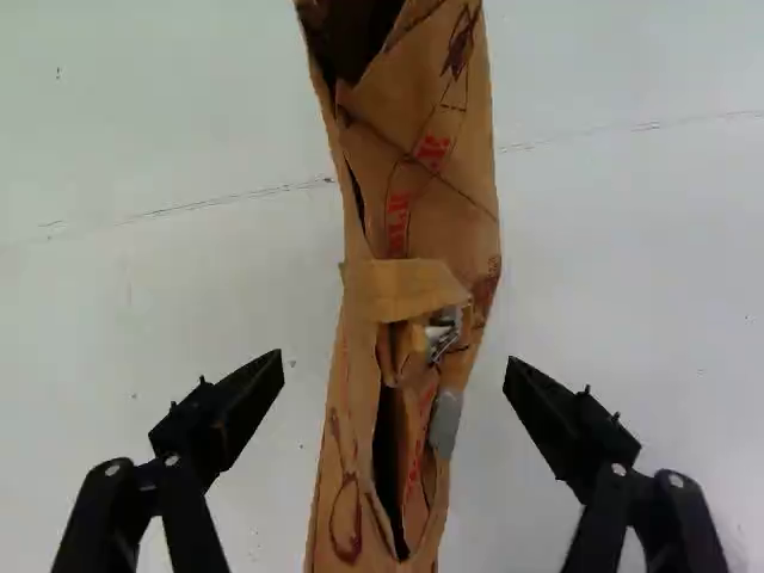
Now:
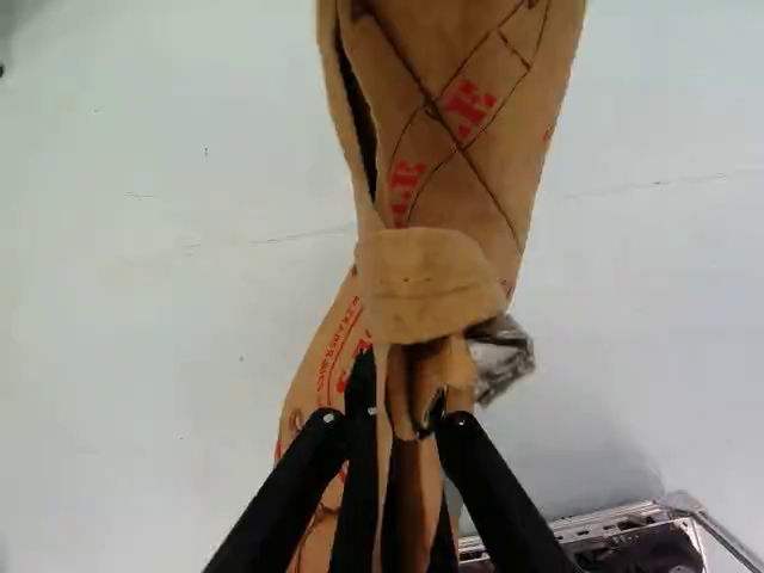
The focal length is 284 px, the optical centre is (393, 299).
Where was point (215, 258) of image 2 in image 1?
[82, 242]
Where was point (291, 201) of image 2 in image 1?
[188, 144]
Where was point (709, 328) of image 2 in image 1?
out of view
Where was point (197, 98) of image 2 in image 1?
out of view
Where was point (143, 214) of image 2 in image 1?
out of view
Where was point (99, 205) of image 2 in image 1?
out of view
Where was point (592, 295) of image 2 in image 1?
[677, 293]
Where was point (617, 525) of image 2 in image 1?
out of view
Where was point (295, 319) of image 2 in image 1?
[209, 335]
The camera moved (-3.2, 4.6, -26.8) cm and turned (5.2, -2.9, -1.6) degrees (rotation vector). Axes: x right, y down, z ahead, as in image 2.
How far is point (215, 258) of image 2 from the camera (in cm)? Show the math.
In image 1: (82, 242)
Lens distortion: too large to triangulate
Estimated depth ≈ 81.2 cm
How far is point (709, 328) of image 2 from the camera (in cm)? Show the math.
In image 1: out of view, so can't triangulate
Estimated depth ≈ 58.7 cm
